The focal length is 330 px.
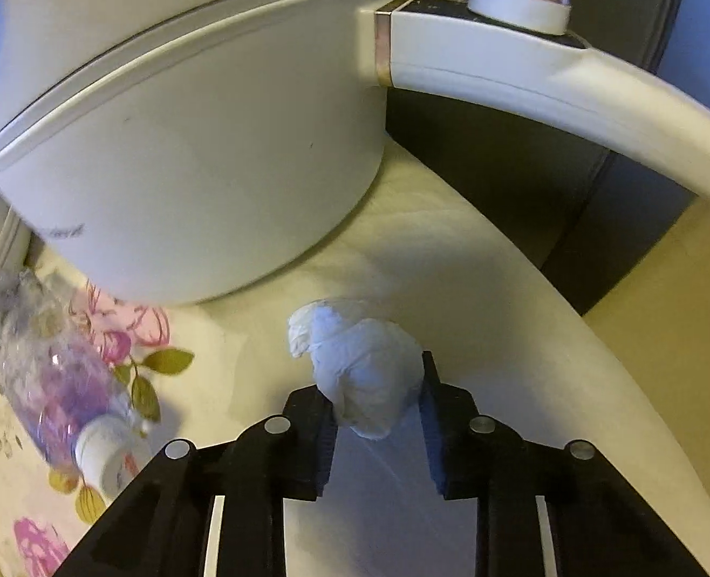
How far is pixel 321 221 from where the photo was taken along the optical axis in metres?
0.141

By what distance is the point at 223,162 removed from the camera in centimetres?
8.8

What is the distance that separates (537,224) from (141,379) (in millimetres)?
326

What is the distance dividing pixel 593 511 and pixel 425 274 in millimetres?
118

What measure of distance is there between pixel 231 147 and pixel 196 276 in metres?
0.059

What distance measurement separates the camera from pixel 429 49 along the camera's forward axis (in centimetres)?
8.0

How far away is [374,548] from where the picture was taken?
0.094 m

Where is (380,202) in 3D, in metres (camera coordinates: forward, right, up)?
(0.169, 0.013, 0.045)

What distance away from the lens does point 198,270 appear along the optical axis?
12.1cm

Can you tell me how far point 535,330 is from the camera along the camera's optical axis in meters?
0.128

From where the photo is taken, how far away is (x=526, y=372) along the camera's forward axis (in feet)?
0.393

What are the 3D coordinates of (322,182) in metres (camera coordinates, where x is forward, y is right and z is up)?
(0.125, -0.013, 0.041)

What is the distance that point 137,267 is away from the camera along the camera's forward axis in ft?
0.355

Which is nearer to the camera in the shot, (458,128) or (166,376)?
(166,376)

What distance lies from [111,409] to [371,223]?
0.165m

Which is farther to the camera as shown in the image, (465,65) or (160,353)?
(160,353)

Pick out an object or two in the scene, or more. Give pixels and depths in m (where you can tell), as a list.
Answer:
- crumpled tissue wad [362, 366]: 0.096 m
- crushed plastic bottle [59, 382]

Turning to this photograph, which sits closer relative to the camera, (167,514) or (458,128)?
(167,514)
